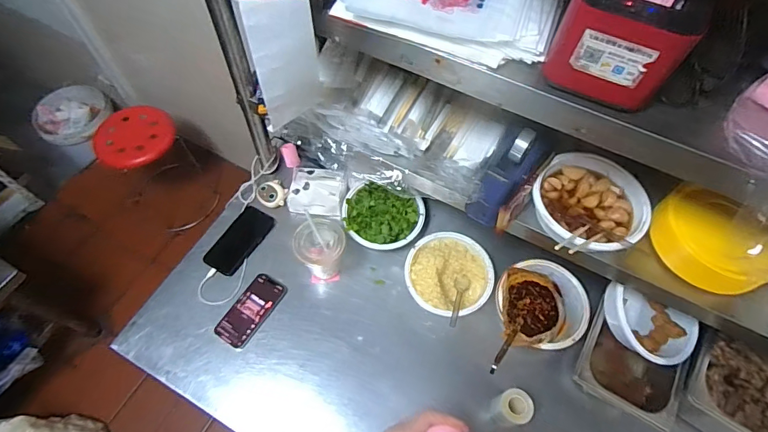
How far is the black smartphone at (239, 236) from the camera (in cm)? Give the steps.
Opposite edges: (264, 212), (215, 270)
Actual span across the line of sight ≈ 16.2 cm
Apparent span = √((264 - 215)² + (270 - 212)²) = 76 px
Focal length ≈ 420 px
Distance = focal length · actual span / apparent span = 420 · 16.2 / 76 = 89.5 cm
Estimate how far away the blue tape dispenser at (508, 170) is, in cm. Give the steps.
Opposite edges: (536, 130), (481, 224)
Actual span across the line of sight ≈ 16.9 cm
Apparent span = √((536 - 481)² + (224 - 130)²) = 109 px
Distance = focal length · actual span / apparent span = 420 · 16.9 / 109 = 65.1 cm
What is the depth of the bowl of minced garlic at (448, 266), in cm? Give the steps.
Opposite edges: (404, 274), (494, 274)
Actual span across the line of sight ≈ 18.0 cm
Apparent span = 494 - 404 = 90 px
Distance = focal length · actual span / apparent span = 420 · 18.0 / 90 = 84.0 cm
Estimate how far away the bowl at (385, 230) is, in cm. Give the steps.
Opposite edges: (341, 216), (426, 216)
Actual span across the line of sight ≈ 18.3 cm
Apparent span = 426 - 341 = 85 px
Distance = focal length · actual span / apparent span = 420 · 18.3 / 85 = 90.4 cm
